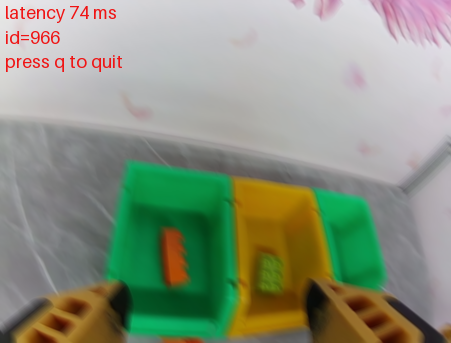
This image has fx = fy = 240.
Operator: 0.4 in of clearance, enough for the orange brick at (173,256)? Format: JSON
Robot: {"answer": false}
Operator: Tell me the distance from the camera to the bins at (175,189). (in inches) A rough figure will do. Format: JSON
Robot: {"answer_in": 11}
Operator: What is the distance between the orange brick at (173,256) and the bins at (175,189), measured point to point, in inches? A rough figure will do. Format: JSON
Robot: {"answer_in": 3}
